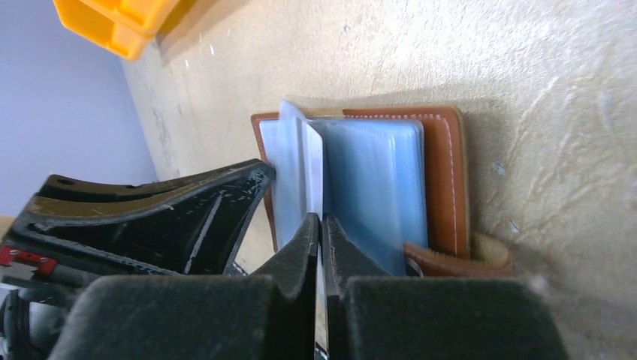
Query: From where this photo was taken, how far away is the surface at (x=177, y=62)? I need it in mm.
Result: about 323 mm
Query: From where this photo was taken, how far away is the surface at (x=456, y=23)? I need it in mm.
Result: about 96 mm
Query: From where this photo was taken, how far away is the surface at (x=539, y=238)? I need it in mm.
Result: about 96 mm
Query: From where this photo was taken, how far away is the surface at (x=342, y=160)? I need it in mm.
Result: about 138 mm
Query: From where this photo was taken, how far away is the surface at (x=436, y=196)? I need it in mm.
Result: about 108 mm
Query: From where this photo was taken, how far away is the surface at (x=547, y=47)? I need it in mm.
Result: about 80 mm
